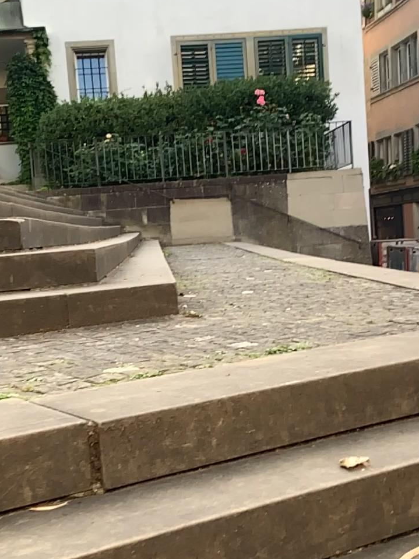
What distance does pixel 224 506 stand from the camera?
1702 mm

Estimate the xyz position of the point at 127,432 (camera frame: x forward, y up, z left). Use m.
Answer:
(1.92, -0.32, 0.17)

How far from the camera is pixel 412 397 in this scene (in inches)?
94.9

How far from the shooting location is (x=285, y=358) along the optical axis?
238cm

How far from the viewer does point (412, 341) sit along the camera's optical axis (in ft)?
8.43

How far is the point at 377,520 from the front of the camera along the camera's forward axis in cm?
193

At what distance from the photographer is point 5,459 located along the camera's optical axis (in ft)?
5.84

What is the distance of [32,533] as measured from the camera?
162 centimetres

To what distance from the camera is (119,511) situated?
5.67 feet

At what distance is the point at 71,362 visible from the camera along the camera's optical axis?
254cm

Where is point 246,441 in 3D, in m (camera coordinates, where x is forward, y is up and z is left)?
(2.09, -0.37, -0.08)
